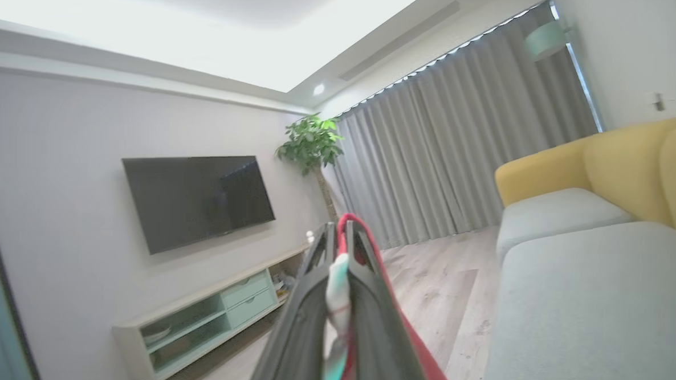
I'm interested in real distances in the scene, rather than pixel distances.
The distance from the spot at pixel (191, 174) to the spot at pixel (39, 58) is 3.9 feet.
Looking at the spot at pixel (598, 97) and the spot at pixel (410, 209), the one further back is the spot at pixel (410, 209).
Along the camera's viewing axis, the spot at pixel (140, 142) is 7.2 feet out.
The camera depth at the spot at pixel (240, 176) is 9.0 feet.
